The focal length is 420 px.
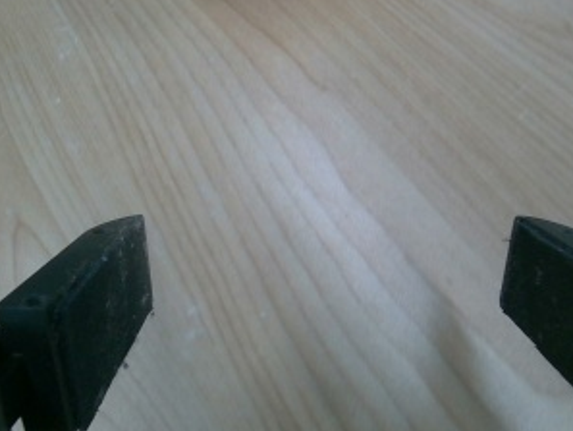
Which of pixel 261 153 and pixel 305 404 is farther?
pixel 261 153

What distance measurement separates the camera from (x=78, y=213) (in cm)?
16.0

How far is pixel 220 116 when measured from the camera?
17.0cm

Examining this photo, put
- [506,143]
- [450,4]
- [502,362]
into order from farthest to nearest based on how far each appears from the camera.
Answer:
[450,4]
[506,143]
[502,362]

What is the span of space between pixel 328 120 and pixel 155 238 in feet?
0.258

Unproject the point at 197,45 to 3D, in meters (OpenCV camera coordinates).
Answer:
(-0.040, -0.076, 0.187)

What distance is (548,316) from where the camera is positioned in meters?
0.079

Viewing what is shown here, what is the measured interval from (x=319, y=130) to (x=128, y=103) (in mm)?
83

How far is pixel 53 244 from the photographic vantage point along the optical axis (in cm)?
15.6

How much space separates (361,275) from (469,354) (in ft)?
0.129

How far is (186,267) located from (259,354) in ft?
0.129

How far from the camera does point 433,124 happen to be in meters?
0.156

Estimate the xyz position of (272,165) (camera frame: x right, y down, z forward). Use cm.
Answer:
(-0.5, -1.9, 15.8)

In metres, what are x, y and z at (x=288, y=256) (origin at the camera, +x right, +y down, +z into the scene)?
(0.001, 0.014, 0.143)

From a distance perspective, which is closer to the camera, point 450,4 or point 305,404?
point 305,404

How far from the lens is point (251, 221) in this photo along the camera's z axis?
0.150m

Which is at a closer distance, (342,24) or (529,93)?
(529,93)

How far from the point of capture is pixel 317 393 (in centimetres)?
12.5

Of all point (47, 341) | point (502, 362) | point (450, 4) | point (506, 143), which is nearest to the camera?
point (47, 341)

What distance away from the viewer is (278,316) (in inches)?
5.32

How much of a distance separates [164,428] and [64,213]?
0.087 m

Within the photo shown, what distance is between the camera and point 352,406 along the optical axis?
122mm

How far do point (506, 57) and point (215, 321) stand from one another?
0.150 m
